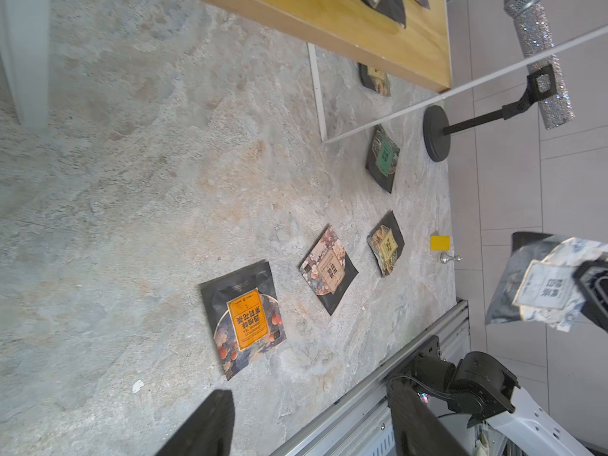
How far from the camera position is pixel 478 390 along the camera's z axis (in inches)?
15.38

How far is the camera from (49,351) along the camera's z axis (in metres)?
0.183

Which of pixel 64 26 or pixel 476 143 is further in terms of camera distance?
pixel 476 143

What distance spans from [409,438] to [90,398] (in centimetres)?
22.9

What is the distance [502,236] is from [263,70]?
0.649 meters

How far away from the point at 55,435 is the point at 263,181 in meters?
0.249

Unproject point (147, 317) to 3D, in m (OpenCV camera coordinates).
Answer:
(-0.127, 0.069, 0.222)

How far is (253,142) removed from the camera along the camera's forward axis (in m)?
0.298

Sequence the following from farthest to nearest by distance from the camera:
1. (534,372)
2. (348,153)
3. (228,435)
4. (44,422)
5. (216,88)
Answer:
(534,372) > (348,153) > (216,88) > (44,422) > (228,435)

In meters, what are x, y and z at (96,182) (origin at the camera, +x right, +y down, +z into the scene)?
(-0.152, -0.031, 0.208)

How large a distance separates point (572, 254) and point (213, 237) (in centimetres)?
30.6

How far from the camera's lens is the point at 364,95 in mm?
436

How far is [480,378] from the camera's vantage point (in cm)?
39.1

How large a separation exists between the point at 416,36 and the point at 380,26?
5.0 centimetres

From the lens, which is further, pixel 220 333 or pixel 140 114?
pixel 220 333

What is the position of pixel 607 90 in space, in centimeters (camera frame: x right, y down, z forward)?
(57.4, -24.3, 50.4)

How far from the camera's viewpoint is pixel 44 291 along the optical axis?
185mm

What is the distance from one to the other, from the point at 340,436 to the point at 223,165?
35.6 centimetres

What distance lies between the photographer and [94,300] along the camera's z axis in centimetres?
20.1

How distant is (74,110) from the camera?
204 millimetres

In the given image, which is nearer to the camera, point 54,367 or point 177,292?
point 54,367

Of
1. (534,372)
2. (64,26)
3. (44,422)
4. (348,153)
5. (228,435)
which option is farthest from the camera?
(534,372)

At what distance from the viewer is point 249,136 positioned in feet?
0.968
